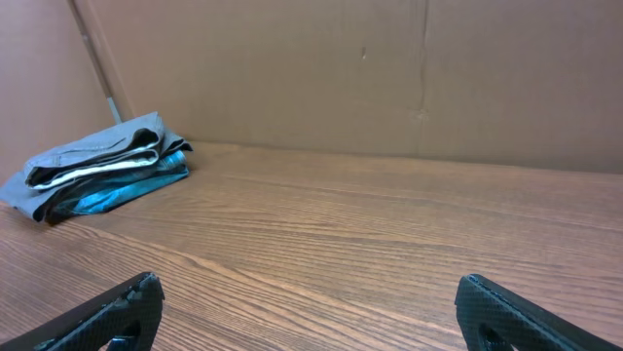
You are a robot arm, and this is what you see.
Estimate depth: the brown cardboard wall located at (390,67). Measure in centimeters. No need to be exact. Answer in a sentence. The brown cardboard wall located at (390,67) lies at roughly 55 cm from the camera.
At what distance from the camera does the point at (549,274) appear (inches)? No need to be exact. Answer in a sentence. Seen from the camera, the point at (549,274) lies at a depth of 13 in.
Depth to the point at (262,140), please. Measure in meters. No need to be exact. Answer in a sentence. From the viewpoint of this photo, the point at (262,140) is 0.76 m away.
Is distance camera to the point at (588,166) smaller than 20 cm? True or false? False
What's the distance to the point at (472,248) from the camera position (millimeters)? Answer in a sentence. The distance from the camera to the point at (472,248) is 374 mm.
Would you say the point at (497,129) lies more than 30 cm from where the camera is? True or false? True
